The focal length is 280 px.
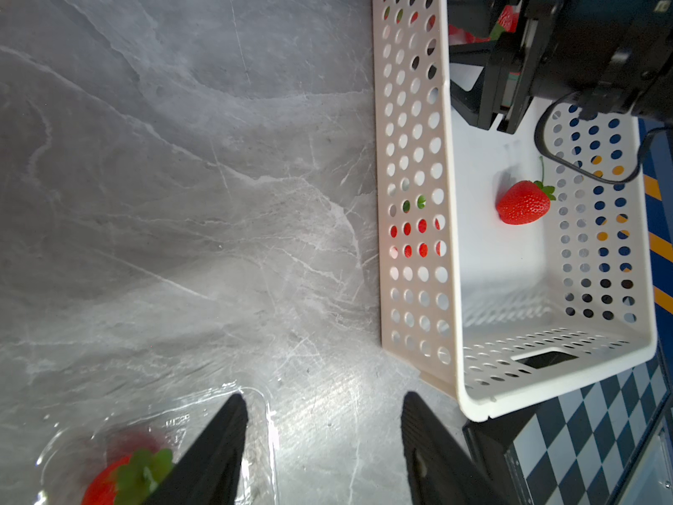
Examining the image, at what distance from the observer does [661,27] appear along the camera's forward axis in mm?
153

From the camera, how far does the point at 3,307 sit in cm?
13.2

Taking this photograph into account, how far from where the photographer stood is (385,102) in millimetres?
224

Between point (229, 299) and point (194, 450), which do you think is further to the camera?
point (229, 299)

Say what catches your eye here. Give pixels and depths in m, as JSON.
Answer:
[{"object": "one-berry container", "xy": [176, 424], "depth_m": 0.163}]

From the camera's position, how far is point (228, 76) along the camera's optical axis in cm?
18.5

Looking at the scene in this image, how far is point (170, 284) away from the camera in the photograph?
0.165 meters

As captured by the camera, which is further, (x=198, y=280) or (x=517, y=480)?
(x=517, y=480)

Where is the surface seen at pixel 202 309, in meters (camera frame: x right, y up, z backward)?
(-0.083, -0.033, -0.172)

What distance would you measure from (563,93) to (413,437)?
22.1cm

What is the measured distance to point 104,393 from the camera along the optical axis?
148 mm

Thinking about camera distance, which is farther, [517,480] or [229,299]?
[517,480]

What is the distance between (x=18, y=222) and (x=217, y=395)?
0.441ft

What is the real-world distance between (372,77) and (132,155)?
0.189 meters

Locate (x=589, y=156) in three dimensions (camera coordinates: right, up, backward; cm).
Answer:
(25.8, 9.2, -29.5)

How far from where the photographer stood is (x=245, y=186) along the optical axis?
0.613 ft

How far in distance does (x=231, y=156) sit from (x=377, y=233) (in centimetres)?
12.2

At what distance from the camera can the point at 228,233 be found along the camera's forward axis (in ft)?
0.593
